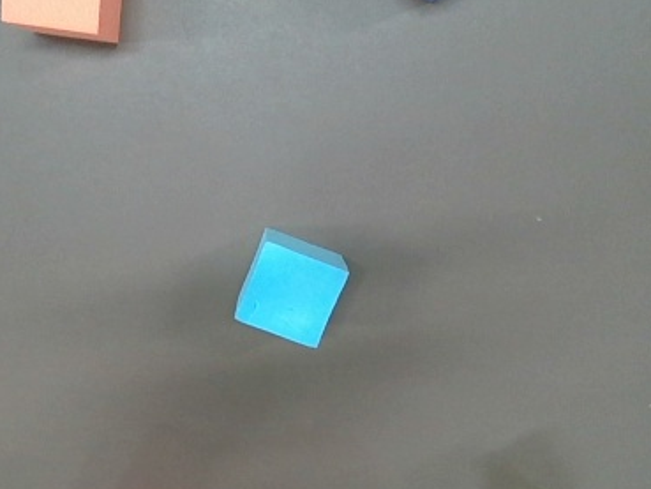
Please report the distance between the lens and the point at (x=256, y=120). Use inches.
It's roughly 19.7 in from the lens.
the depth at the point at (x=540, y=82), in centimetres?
Its depth is about 51.4 cm.
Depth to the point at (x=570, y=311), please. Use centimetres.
About 54.7 cm.
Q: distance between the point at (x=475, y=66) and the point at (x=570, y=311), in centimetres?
~20.2 cm
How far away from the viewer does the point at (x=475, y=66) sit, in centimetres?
Maybe 50.8 cm.
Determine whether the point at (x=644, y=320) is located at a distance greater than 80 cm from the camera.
no
